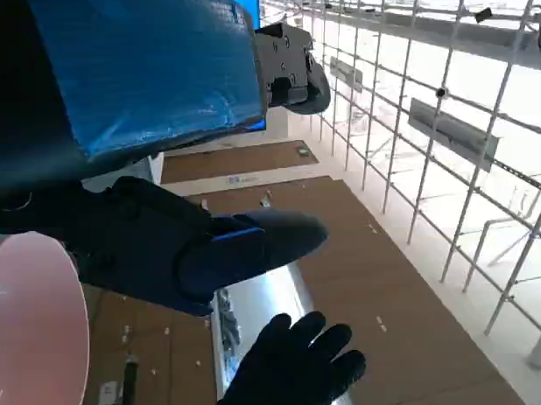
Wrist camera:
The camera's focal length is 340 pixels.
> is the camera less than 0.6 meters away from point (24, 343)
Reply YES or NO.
YES
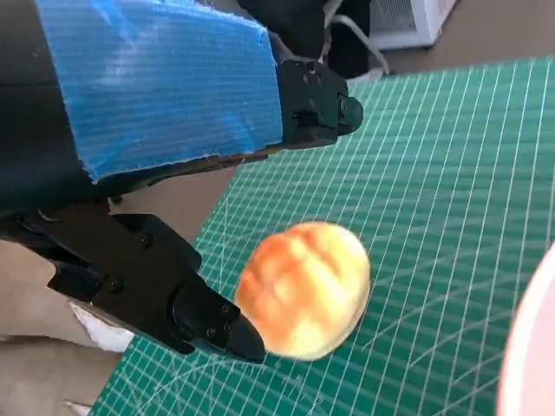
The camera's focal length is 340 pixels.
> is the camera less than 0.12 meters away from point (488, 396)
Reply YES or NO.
NO
